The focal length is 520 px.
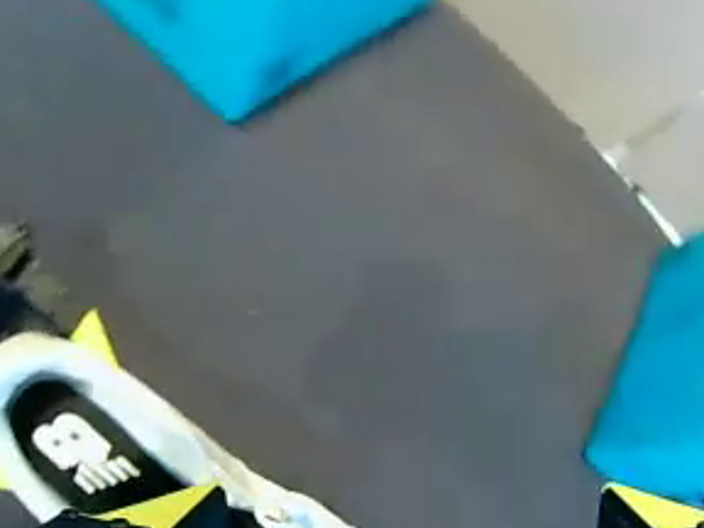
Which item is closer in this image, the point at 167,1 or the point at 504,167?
the point at 167,1

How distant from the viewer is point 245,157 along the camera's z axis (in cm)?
38.6

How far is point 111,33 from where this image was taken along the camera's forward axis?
380 mm

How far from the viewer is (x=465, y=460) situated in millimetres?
365

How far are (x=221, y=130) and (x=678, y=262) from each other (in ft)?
1.60

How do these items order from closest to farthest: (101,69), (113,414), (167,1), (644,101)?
(113,414) < (167,1) < (101,69) < (644,101)

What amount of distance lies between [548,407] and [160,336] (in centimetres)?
31.9

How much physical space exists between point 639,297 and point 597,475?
0.696 ft

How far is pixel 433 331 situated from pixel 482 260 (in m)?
0.09

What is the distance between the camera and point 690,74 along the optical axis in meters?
1.26

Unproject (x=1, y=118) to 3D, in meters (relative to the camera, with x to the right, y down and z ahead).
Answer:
(-0.274, -0.116, 0.320)

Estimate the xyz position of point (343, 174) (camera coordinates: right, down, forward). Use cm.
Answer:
(-0.8, -7.2, 41.3)

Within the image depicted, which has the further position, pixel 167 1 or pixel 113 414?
pixel 167 1

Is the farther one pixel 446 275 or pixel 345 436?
pixel 446 275

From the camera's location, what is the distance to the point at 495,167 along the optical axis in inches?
19.02

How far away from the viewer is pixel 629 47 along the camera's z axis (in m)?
1.33

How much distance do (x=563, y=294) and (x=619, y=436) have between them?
14.6 cm

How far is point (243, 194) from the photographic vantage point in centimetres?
37.5

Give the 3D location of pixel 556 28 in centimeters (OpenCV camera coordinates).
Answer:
(62.4, -76.9, 143.2)

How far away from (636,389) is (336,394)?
27.6 centimetres

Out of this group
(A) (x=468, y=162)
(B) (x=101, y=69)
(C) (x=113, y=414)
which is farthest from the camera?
(A) (x=468, y=162)

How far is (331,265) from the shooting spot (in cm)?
38.1

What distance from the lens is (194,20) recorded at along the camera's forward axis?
0.33 metres
